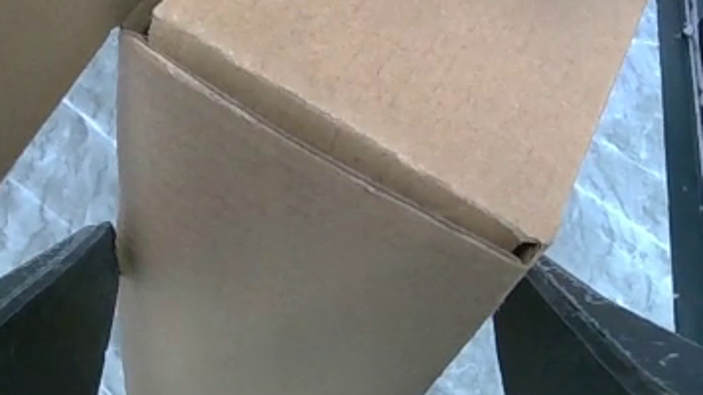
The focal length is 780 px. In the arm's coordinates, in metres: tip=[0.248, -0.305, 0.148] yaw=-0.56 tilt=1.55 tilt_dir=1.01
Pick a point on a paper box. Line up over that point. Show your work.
Paper box: at (382, 22)
Spot straight below the gripper: (306, 252)
Gap right in the image: about 0.000 m
Gap up in the image: about 0.005 m
Image right, in the arm's axes = (cos(yaw), sin(yaw)) = (cos(-0.56), sin(-0.56)) = (0.847, -0.531)
Image up, in the arm's axes = (-sin(yaw), cos(yaw)) = (0.531, 0.847)
Move = gap right * image right + gap up * image up = 0.000 * (0.847, -0.531) + 0.005 * (0.531, 0.847) = (0.003, 0.004) m
New position = tip + move = (0.248, -0.305) + (0.003, 0.004) = (0.251, -0.301) m
Distance to move = sqrt(0.003^2 + 0.004^2) = 0.005 m
Lined up before moving (within 0.02 m)? 0.005 < 0.02, so yes
